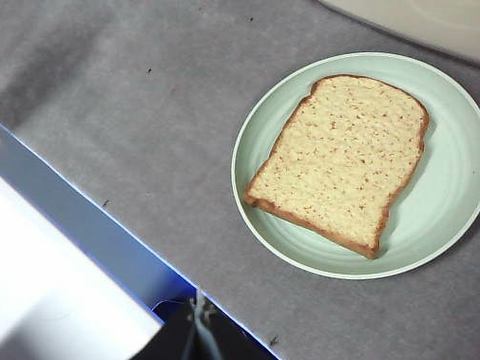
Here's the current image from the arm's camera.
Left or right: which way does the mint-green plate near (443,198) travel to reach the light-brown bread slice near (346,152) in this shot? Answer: left
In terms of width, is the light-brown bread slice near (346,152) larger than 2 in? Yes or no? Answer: Yes.
